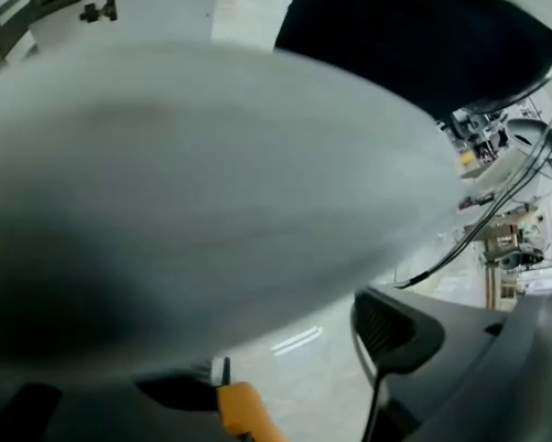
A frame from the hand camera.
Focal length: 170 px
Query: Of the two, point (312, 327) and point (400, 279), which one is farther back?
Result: point (400, 279)
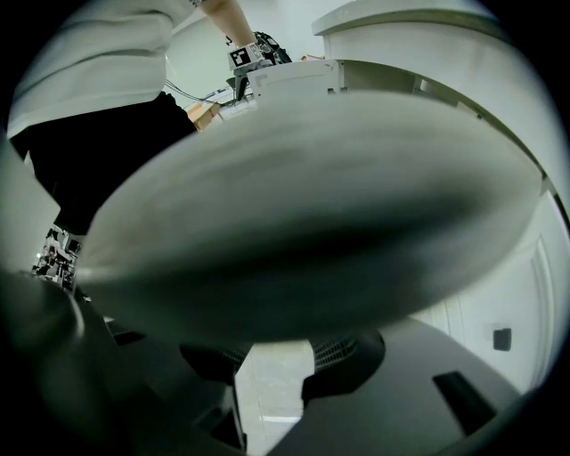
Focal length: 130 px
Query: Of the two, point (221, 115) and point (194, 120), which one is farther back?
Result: point (221, 115)
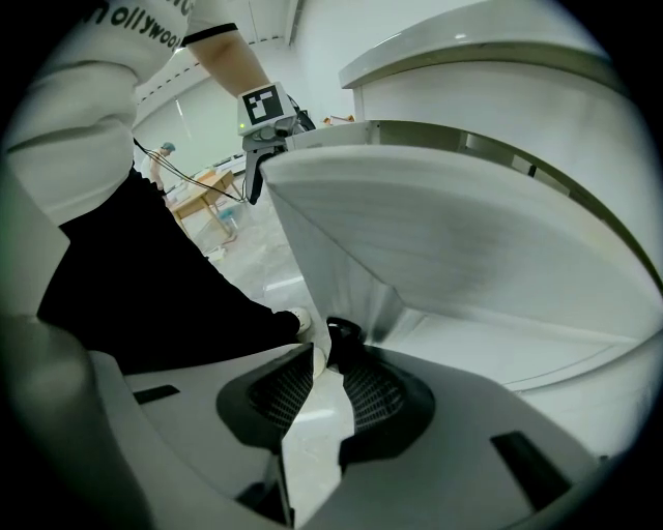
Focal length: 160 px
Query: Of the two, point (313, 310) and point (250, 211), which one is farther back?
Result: point (250, 211)
